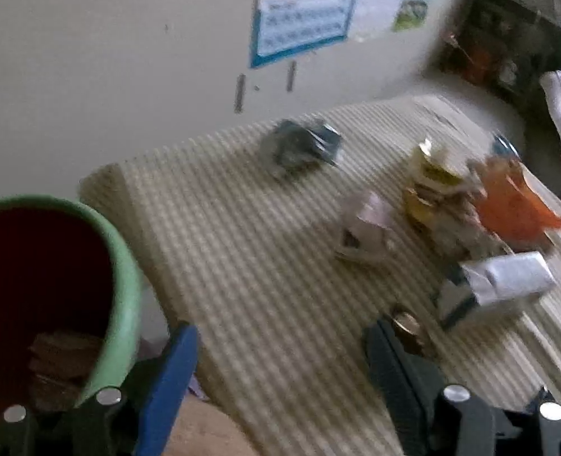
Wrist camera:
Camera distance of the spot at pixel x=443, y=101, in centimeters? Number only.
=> 54.9
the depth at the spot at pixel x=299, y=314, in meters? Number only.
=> 0.246
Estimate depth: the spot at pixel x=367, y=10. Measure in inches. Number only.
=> 33.8
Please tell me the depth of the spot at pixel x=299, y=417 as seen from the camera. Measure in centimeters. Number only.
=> 19.5
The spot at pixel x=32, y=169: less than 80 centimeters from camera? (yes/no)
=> Yes.
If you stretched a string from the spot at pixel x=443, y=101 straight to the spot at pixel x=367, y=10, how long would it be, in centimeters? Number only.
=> 51.9
